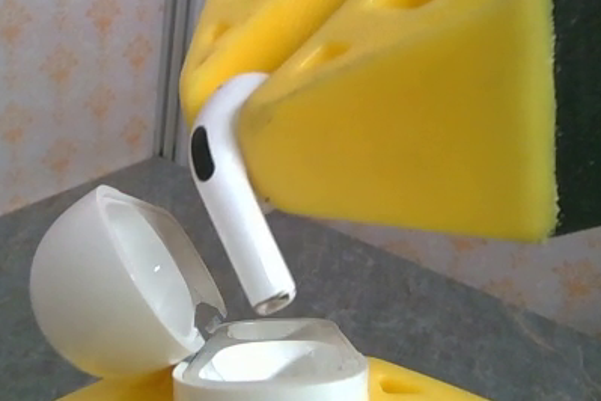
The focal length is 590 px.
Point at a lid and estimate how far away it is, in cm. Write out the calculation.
Location: (121, 279)
Edge pixels: (69, 208), (164, 367)
Apparent size = √((164 - 69)² + (367 - 208)²) = 185 px
Actual size ≈ 2.4 cm
Depth = focal length × actual size / apparent size = 590 × 2.4 / 185 = 7.7 cm
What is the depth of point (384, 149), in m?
0.071
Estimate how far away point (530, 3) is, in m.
0.061
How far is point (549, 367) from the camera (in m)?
0.598
